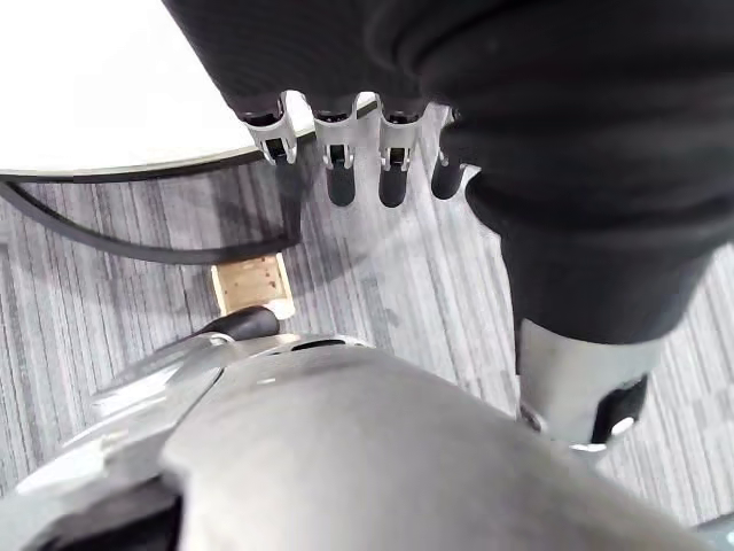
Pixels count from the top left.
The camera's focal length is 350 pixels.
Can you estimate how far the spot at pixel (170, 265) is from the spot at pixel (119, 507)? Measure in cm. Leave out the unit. 55.5
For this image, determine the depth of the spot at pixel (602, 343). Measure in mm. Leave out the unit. 71
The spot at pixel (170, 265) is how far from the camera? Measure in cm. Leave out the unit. 56.7
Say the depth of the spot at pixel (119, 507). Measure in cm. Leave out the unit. 9.0
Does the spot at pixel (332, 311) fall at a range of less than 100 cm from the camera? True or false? True.
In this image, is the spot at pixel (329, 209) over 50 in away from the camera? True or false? False.
